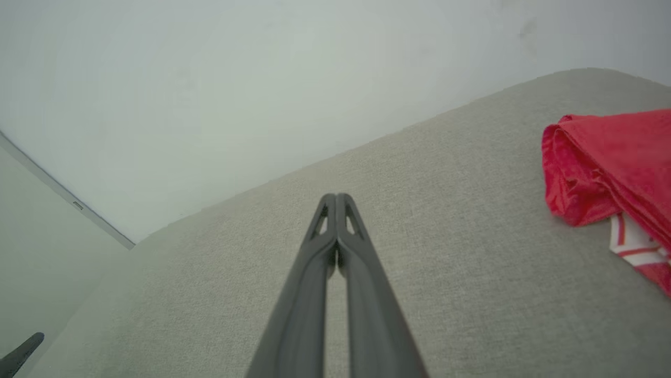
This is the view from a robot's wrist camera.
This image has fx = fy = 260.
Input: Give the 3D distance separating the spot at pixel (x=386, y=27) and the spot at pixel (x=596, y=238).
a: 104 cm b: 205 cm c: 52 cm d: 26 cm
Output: c
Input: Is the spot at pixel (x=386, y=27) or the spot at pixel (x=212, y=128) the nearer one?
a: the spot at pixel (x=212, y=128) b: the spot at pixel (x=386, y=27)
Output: b
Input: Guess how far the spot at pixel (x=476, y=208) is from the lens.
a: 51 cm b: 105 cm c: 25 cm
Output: c
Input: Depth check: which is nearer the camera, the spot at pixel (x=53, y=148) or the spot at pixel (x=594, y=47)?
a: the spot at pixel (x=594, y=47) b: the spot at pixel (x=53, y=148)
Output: a
